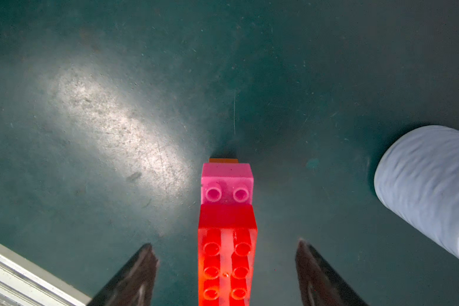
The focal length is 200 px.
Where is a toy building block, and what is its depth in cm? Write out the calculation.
Position in the image: (227, 245)
Edges: (198, 238), (256, 238)
Span in pixels = 256 - 198 = 58 px
Physical span: about 3.3 cm
Depth = focal length * physical span / span in pixels = 200 * 3.3 / 58 = 11.4 cm
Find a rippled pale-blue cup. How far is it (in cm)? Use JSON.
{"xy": [435, 190], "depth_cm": 17.8}
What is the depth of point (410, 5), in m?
0.183
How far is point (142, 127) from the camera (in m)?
0.210
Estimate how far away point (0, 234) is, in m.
0.245
